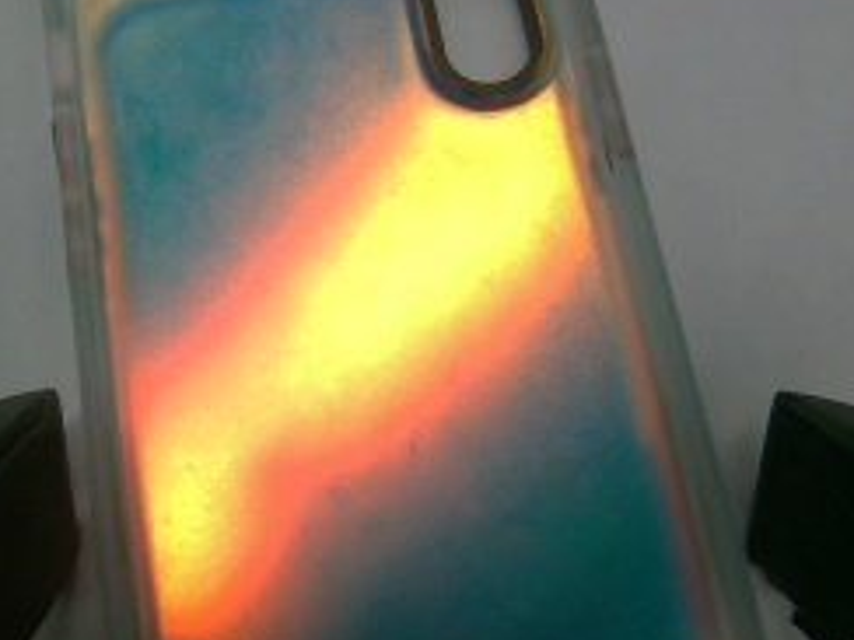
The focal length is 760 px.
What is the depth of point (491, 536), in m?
0.087
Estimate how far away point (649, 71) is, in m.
0.110
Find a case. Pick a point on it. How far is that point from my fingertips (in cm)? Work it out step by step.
Where the fingertips would meet: at (402, 428), depth ≈ 11.4 cm
Case: at (383, 417), depth ≈ 9.0 cm
Forward = object depth - fingertip depth = 9.0 - 11.4 = -2.4 cm
Right of the fingertips ≈ -0.4 cm
Down from the fingertips ≈ -0.3 cm
Total distance = √(forward² + right² + down²) = √((-2.4)² + (-0.4)² + (-0.3)²) = 2.5 cm
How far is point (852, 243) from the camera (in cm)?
10.4
